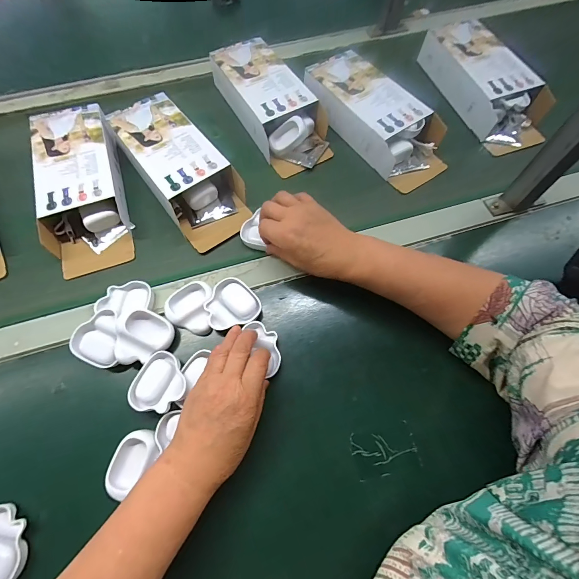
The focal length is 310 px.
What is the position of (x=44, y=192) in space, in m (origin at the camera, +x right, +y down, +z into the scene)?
(-0.313, -0.124, 0.401)

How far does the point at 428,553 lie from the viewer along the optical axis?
23.5 cm

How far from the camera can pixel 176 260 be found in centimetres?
42.5

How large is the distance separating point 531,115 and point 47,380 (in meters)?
0.754

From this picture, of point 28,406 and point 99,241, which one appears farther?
point 99,241

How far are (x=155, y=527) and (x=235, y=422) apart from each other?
9.4 centimetres

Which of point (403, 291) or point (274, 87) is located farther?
point (274, 87)

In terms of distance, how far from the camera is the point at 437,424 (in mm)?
341

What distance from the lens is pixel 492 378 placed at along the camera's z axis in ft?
1.120

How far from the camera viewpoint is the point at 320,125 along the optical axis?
1.586 feet

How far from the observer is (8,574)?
281mm

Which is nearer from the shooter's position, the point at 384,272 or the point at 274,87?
the point at 384,272

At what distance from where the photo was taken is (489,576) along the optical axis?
187 millimetres

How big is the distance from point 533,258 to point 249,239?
14.52 inches

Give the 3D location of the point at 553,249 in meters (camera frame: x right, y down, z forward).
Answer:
(0.342, -0.051, 0.406)

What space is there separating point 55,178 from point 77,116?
0.111 metres

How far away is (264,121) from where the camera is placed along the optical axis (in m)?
0.451

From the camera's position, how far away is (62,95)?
54.5 cm

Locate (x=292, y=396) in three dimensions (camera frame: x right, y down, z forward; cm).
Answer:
(0.3, 12.1, 35.6)

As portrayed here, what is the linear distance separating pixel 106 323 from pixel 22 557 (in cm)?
22.4

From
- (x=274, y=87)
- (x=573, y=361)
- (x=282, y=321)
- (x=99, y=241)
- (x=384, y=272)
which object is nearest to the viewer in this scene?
(x=573, y=361)

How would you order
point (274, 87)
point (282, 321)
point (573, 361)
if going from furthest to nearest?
1. point (274, 87)
2. point (282, 321)
3. point (573, 361)
